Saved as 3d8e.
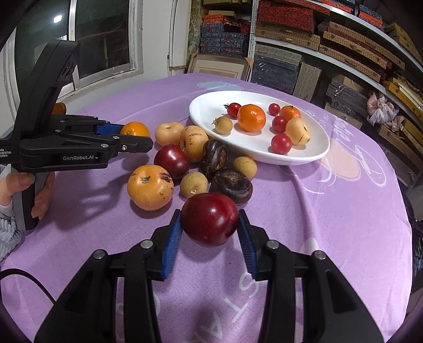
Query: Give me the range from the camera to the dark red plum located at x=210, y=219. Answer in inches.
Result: 3.9 inches
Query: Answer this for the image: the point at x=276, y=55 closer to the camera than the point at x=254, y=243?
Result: no
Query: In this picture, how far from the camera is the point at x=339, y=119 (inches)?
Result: 17.8 inches
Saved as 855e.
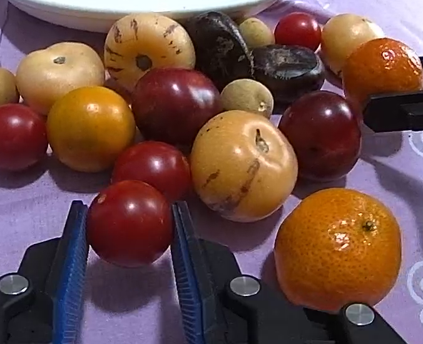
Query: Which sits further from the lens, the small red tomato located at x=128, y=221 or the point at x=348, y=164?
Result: the point at x=348, y=164
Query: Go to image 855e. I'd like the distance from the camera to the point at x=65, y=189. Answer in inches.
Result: 6.4 inches
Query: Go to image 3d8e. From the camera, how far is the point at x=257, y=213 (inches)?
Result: 6.4 inches
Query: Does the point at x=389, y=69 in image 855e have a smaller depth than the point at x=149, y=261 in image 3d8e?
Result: no
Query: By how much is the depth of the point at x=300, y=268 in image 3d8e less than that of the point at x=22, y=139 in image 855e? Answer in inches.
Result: 3.3 inches
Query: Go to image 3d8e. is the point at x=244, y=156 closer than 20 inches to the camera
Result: yes
